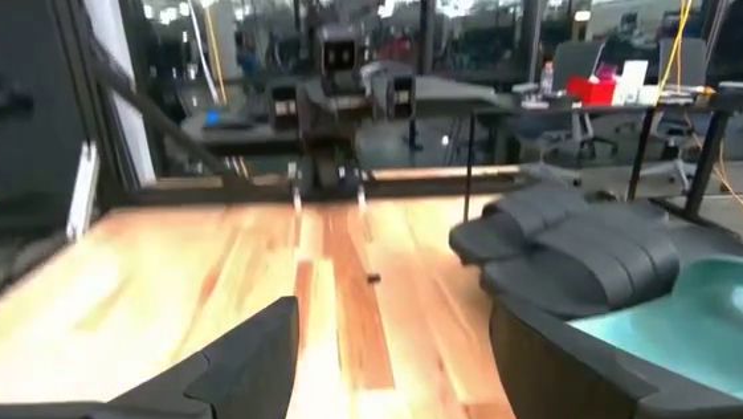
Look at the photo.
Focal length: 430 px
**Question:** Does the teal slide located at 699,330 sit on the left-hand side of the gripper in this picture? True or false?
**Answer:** False.

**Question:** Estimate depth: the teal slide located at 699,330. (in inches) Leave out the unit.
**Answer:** 10.6

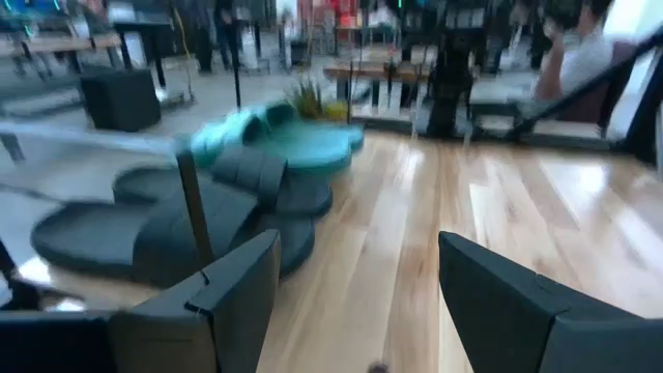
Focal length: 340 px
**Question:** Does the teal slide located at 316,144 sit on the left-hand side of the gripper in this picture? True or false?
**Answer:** True.

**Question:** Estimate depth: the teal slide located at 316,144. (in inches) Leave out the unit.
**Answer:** 19.0

